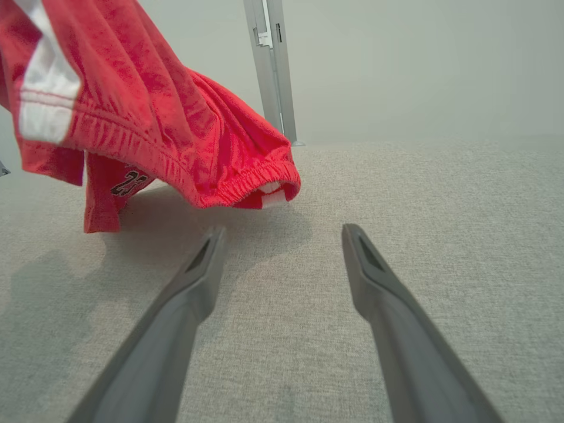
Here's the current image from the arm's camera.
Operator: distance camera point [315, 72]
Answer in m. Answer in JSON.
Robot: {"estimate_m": 0.637}
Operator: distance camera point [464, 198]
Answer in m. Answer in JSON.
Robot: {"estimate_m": 0.265}
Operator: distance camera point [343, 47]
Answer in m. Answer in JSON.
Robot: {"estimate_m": 0.599}
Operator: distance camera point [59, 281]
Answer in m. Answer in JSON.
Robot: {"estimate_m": 0.243}
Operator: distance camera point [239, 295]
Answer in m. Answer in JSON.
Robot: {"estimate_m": 0.208}
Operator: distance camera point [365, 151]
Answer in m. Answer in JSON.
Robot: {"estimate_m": 0.381}
